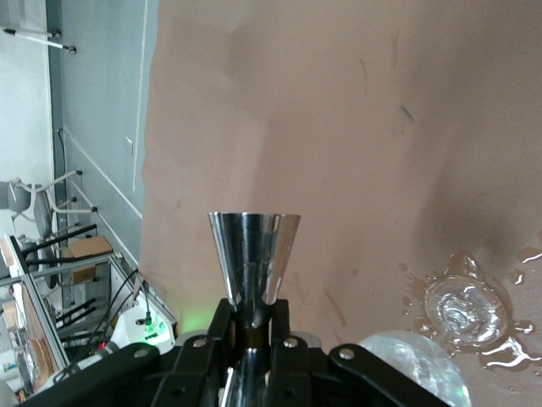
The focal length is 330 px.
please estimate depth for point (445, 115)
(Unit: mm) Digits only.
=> 287
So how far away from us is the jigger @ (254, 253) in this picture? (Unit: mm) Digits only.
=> 133
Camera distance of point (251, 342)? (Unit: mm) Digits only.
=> 141
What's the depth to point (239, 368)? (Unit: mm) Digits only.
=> 140
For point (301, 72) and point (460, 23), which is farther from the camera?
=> point (301, 72)
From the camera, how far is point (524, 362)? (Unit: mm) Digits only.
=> 275
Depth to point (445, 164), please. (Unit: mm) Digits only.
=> 293
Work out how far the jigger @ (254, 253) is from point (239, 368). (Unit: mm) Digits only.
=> 51
